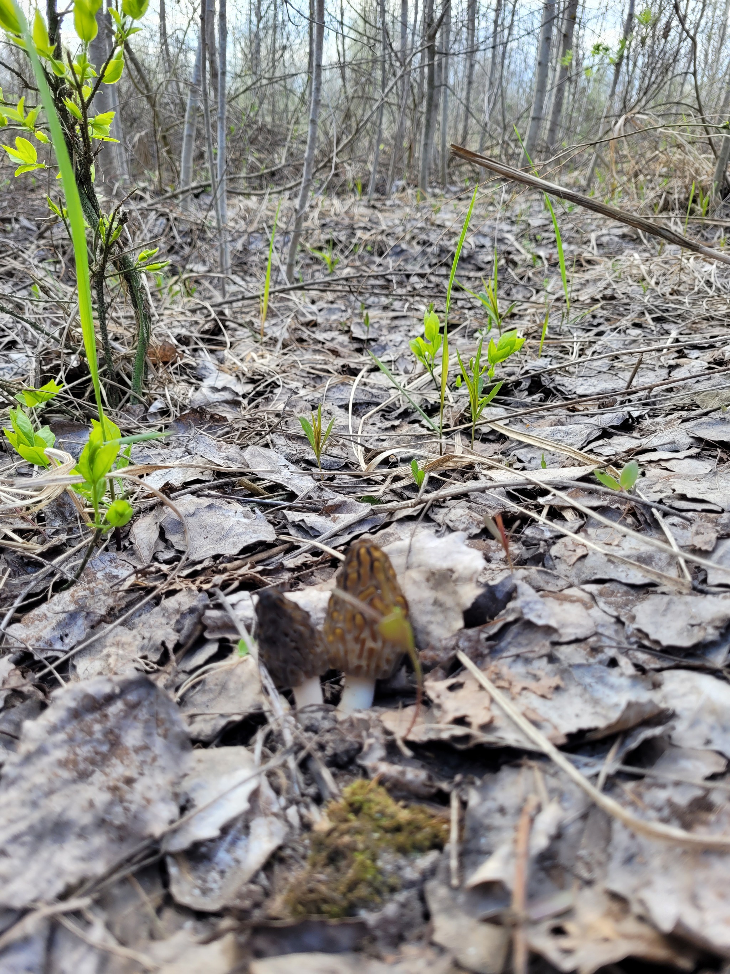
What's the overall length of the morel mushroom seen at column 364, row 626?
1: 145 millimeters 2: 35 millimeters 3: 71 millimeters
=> 3
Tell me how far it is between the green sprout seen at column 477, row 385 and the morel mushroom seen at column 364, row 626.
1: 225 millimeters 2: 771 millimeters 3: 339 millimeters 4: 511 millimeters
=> 1
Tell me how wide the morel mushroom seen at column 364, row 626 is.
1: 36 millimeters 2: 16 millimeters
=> 1
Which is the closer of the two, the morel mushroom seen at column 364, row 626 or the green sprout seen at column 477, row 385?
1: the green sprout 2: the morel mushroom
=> 2
